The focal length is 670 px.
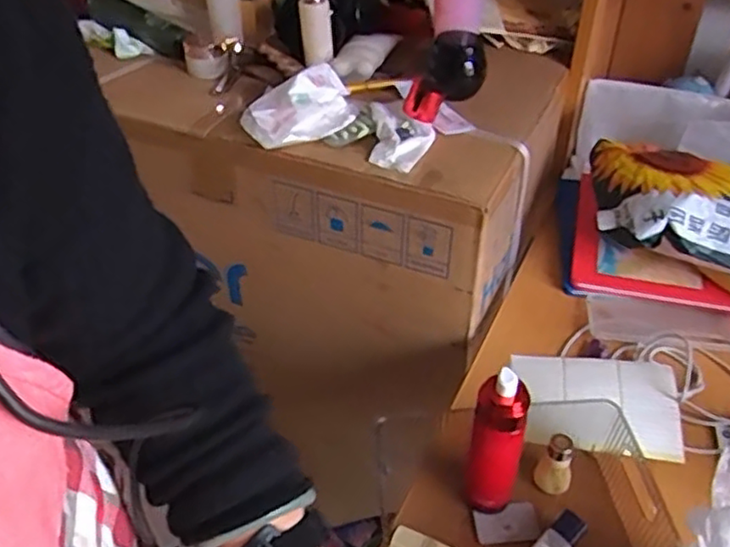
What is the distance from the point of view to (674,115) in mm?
899

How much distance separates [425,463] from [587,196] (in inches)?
18.20

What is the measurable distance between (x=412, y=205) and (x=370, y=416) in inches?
12.03

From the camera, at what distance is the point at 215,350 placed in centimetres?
40.2

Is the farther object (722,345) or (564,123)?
(564,123)

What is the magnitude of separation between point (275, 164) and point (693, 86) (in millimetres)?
642

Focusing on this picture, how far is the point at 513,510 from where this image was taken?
0.59 meters

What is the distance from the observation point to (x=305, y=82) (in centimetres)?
74.6

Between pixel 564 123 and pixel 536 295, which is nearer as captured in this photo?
pixel 536 295

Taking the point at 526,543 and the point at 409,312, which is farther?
the point at 409,312

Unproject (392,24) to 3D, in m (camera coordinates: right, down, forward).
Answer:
(0.040, -0.355, 0.957)

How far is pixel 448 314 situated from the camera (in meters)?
0.76

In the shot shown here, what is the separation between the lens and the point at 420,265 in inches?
29.12

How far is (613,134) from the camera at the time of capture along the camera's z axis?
954mm

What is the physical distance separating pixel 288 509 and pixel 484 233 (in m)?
0.38

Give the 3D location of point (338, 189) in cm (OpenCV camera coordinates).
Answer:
(-2.8, -9.0, 72.3)

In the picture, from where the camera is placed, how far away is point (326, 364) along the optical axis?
893 mm

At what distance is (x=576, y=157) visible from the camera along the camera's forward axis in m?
1.01

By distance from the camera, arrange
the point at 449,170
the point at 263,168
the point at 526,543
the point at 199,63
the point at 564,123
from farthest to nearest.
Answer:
the point at 564,123 > the point at 199,63 > the point at 263,168 > the point at 449,170 > the point at 526,543

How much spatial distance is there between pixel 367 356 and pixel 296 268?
0.14 meters

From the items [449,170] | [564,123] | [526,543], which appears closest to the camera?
[526,543]

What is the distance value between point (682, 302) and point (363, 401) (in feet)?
1.34

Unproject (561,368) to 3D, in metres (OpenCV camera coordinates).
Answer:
(0.215, 0.104, 0.726)
